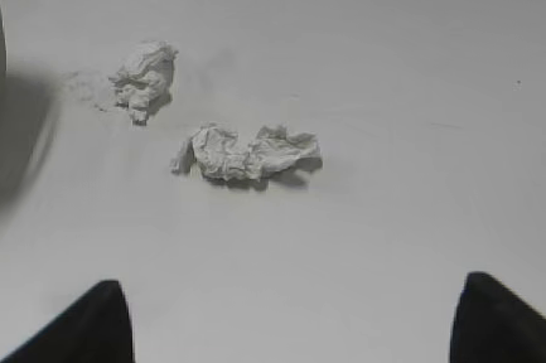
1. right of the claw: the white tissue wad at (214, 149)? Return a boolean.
false
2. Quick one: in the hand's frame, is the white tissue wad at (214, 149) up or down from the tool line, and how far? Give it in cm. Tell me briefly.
Move the gripper 6.6 centimetres down.
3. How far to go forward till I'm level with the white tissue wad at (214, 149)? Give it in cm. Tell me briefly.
28.6 centimetres along the approach axis.
